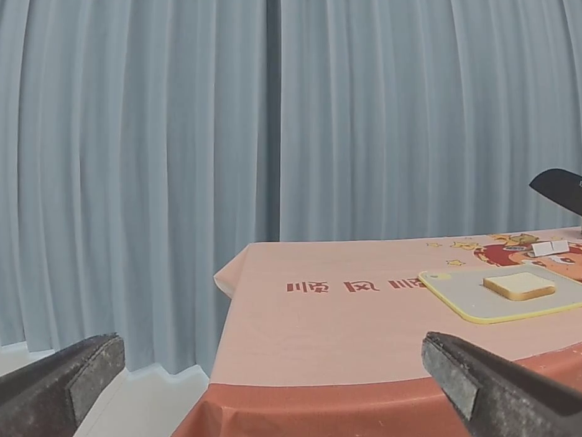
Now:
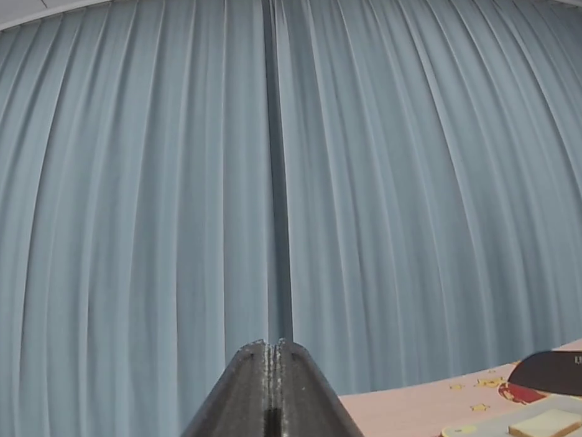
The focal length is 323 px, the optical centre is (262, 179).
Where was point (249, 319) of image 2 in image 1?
[238, 172]
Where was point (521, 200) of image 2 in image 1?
[519, 90]
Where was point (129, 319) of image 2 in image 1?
[121, 174]
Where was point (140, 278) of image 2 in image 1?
[131, 134]
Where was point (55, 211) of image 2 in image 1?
[42, 74]
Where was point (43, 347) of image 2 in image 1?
[40, 210]
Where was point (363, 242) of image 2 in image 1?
[356, 105]
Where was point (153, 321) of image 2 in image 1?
[145, 176]
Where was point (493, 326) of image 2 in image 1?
[473, 205]
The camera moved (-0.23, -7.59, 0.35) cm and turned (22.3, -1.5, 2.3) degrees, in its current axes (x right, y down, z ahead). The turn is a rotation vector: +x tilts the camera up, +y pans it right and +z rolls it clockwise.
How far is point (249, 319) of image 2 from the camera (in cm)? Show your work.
Same point in image 1: (238, 172)
Lens distortion: too large to triangulate
Estimated depth ≈ 115.9 cm
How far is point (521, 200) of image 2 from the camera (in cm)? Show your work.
Same point in image 1: (519, 90)
Lens distortion: too large to triangulate
Estimated depth ≈ 129.0 cm
